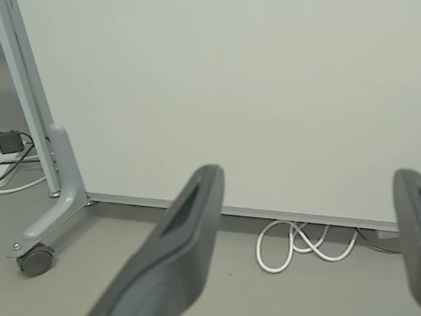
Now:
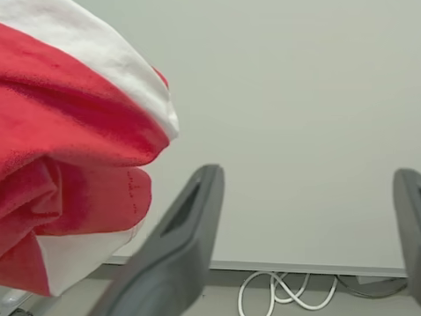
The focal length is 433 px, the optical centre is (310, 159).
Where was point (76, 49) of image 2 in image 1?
moved
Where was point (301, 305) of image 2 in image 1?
[320, 256]
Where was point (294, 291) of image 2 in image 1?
[313, 242]
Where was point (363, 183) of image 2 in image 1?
[391, 135]
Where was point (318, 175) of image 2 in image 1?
[345, 125]
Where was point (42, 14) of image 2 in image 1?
moved
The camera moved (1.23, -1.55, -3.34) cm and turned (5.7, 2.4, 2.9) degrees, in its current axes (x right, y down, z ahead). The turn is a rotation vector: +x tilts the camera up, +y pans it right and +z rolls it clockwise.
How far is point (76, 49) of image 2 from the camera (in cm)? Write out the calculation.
Same point in image 1: it moved, so can't triangulate
Depth ≈ 16.7 cm
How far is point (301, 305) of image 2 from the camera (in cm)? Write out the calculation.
Same point in image 1: (320, 256)
Lens distortion: small
Corrected for the turn = (320, 256) rotated by (-5.7, -2.4, -2.9) degrees = (308, 302)
Disparity in x = 308 - 301 = 7 px, too small to triangulate
Depth ≈ 87.3 cm
